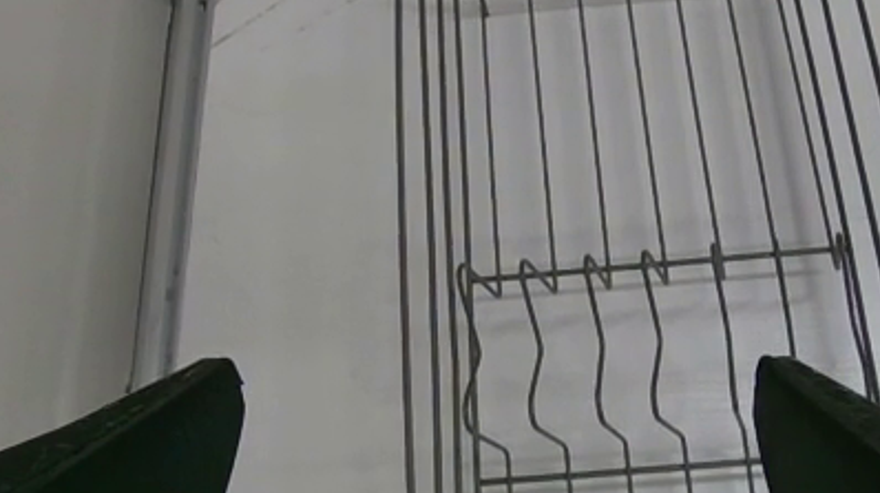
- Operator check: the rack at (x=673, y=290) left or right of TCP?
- Right.
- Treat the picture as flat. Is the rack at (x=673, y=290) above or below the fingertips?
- Above.
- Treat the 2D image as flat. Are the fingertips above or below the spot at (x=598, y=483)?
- Above.
